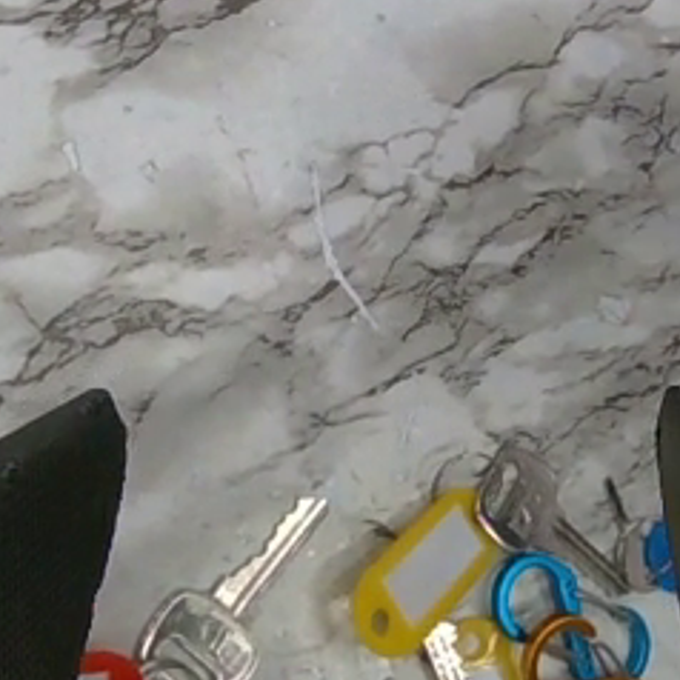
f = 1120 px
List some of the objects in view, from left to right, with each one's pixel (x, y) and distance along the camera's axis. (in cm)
1. yellow key tag: [432, 567], 26.4 cm
2. silver key: [518, 507], 28.2 cm

